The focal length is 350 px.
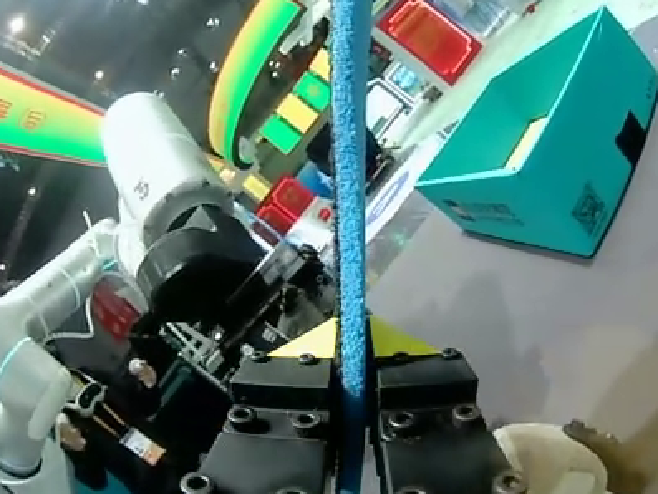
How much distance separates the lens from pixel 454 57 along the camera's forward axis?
6378mm

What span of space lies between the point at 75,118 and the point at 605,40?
7.08 meters

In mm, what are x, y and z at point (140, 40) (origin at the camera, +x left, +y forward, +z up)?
(3562, 4919, 3565)

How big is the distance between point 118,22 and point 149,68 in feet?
4.73

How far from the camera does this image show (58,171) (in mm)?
5320

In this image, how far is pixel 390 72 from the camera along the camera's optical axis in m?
7.13

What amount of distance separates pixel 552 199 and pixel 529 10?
679.6 cm

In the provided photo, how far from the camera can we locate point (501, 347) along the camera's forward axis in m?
0.36

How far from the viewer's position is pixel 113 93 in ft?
17.54

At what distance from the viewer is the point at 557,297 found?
0.32 meters

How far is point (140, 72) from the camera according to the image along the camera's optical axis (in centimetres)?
551.6

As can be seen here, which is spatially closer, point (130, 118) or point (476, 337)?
point (130, 118)

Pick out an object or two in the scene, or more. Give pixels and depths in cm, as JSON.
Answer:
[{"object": "shoe", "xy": [546, 466], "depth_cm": 12.4}]

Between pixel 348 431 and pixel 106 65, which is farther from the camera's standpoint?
pixel 106 65

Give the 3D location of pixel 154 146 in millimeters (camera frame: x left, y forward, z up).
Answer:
(164, 290, 87)

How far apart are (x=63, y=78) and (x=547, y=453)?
6.73 metres

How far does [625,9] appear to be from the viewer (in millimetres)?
1627

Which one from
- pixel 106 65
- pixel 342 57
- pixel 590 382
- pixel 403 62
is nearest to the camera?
pixel 342 57
